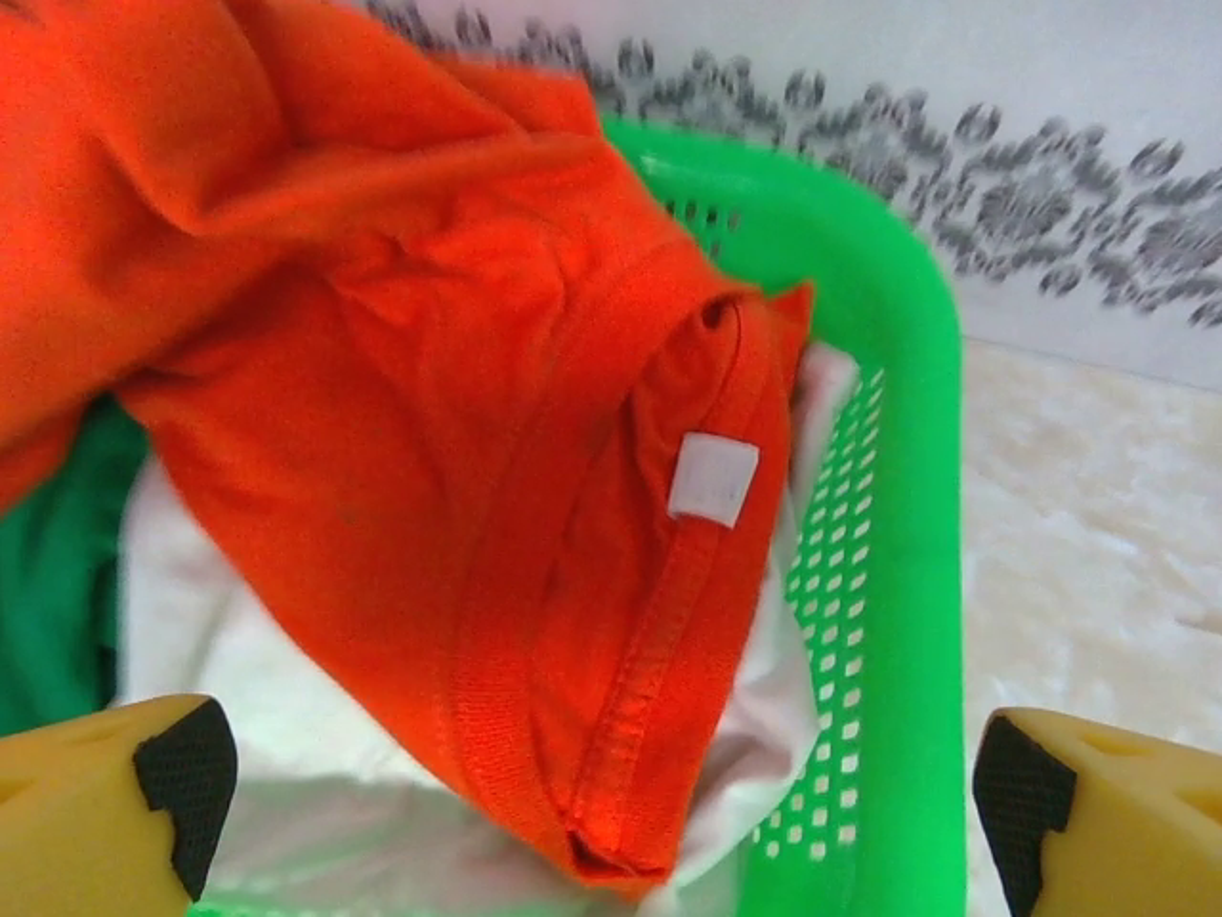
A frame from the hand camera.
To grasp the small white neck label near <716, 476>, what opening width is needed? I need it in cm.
about 2cm

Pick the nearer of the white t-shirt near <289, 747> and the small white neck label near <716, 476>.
the white t-shirt

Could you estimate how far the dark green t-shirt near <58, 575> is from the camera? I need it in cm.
about 16cm

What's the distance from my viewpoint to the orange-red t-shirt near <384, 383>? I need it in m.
about 0.19m

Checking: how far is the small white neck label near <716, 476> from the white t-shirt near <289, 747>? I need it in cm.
about 12cm

